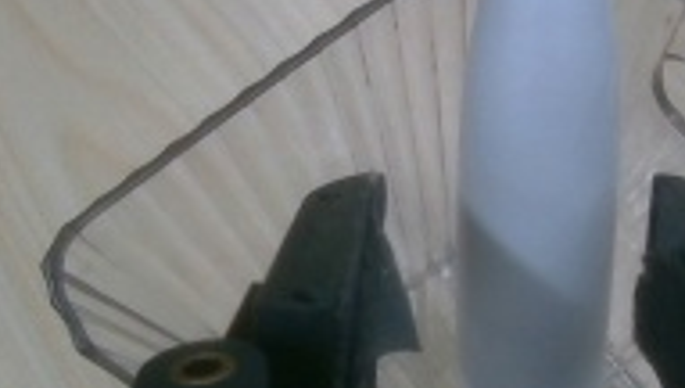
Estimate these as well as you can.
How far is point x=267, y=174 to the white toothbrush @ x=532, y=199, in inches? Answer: about 5.7 in
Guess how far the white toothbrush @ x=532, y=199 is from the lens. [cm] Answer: about 8.6 cm
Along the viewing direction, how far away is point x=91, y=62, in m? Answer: about 0.247 m
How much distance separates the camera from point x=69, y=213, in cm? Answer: about 22.9 cm
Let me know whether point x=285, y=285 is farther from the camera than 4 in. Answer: no
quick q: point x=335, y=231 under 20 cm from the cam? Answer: yes
